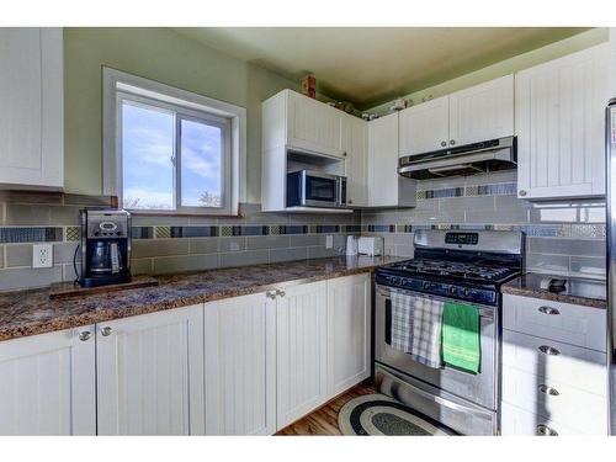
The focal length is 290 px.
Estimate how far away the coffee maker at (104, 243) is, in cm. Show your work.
Edge pixels: (104, 208), (104, 285)
Physical size ~ 37.8 cm
Apparent size = 285 - 208 = 77 px
Depth = focal length * physical size / apparent size = 290 * 37.8 / 77 = 142.4 cm
